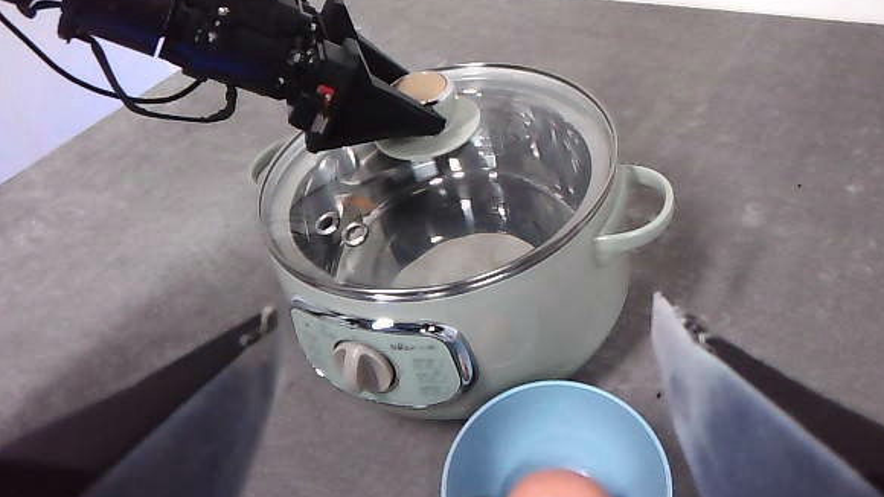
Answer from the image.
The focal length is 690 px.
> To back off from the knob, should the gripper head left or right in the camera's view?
Right.
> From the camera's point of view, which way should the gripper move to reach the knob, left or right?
Left.
